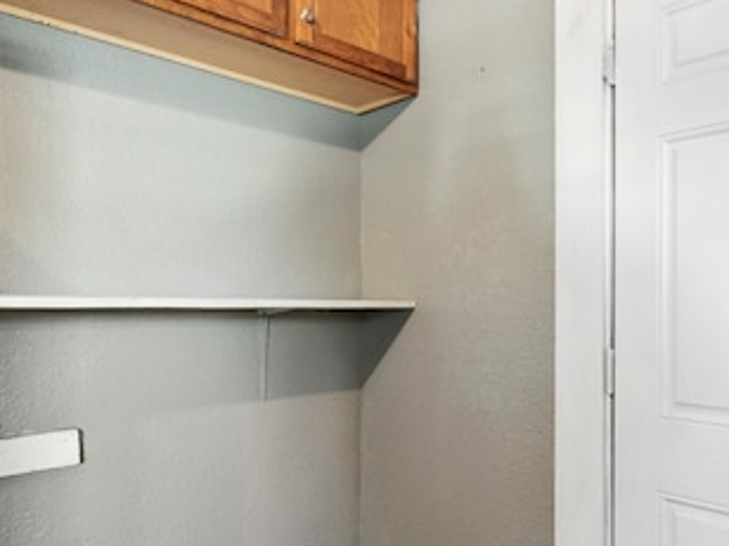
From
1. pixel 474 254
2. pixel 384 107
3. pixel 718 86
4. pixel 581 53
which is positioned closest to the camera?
pixel 718 86

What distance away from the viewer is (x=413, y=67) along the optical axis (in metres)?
1.88

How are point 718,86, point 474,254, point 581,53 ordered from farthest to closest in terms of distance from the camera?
point 474,254 → point 581,53 → point 718,86

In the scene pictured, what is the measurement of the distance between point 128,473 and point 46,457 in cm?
20

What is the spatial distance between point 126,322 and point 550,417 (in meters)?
1.11

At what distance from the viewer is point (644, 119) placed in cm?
132

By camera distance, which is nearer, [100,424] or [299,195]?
[100,424]

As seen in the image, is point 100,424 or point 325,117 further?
point 325,117

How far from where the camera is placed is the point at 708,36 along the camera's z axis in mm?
1221

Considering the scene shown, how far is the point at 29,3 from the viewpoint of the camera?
1.52 m

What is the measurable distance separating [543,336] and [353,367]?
0.76m

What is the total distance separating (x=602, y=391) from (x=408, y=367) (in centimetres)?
69

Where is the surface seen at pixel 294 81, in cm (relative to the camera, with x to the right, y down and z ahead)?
(-18, -54, 186)

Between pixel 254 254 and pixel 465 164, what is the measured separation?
669 millimetres

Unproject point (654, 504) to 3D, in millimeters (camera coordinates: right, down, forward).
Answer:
(652, 519, 1251)

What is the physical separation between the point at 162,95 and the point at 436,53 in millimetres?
768

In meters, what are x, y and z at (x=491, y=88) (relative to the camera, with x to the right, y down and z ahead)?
(0.36, -0.50, 1.68)

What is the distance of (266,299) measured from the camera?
173 cm

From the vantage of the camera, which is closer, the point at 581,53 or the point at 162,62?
the point at 581,53

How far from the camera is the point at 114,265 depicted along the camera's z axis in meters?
1.65

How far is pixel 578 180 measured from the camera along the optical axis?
141 cm

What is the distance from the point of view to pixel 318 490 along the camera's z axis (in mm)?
1956

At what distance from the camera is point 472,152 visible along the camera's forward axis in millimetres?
1722
